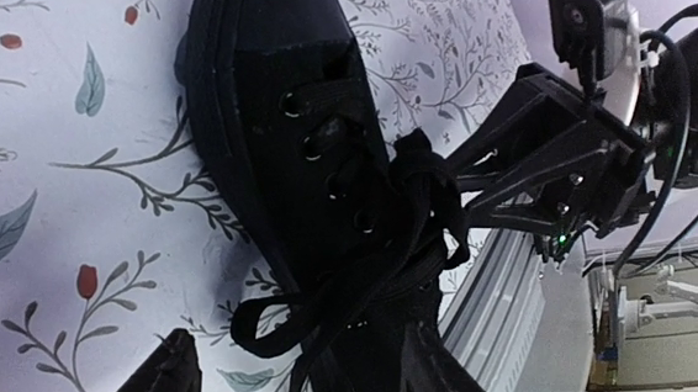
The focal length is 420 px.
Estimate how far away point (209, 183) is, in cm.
16.2
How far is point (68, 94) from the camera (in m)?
0.129
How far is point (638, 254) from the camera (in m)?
0.591
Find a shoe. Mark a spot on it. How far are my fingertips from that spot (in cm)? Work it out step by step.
Where the fingertips would meet: pixel (300, 348), depth ≈ 9.4 cm
Shoe: pixel (345, 221), depth ≈ 14.4 cm
Ahead = object depth - fingertip depth = 14.4 - 9.4 = 5.0 cm
Right of the fingertips ≈ 1.6 cm
Down from the fingertips ≈ -2.2 cm
Distance = √(ahead² + right² + down²) = √(5.0² + 1.6² + (-2.2)²) = 5.7 cm
